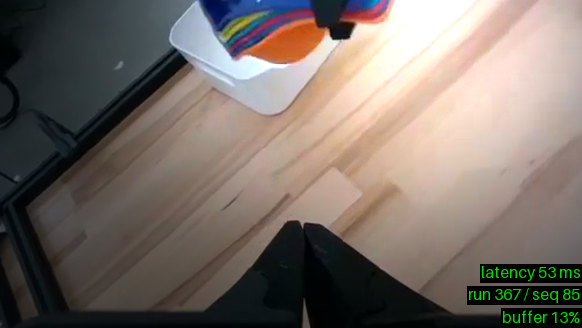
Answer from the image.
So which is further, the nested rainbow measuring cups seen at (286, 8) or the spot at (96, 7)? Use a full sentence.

Between the spot at (96, 7) and the nested rainbow measuring cups seen at (286, 8), the one that lies farther from the camera is the spot at (96, 7).

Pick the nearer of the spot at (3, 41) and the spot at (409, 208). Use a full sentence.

Between the spot at (409, 208) and the spot at (3, 41), the nearer to the camera turns out to be the spot at (409, 208).

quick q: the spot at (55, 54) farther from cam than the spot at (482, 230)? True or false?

true

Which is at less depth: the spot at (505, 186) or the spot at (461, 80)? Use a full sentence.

Weighing the spot at (505, 186) against the spot at (461, 80) for camera distance, the nearer is the spot at (505, 186).

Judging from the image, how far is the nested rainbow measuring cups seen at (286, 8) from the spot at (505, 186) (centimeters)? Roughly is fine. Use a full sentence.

The segment joining the nested rainbow measuring cups seen at (286, 8) and the spot at (505, 186) has a length of 24 cm.

